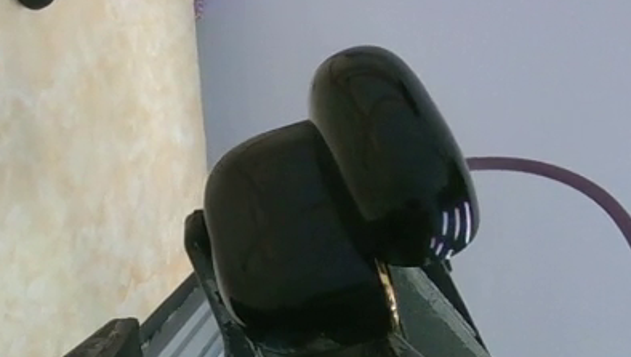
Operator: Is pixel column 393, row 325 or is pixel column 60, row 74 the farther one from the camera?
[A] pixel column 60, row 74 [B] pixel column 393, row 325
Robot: A
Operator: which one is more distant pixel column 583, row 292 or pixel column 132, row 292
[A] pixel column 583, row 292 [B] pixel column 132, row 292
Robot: A
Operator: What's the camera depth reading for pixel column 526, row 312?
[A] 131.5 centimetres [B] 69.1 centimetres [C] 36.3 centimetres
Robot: B
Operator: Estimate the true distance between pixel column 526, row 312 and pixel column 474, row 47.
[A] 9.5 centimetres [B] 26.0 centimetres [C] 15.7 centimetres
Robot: B
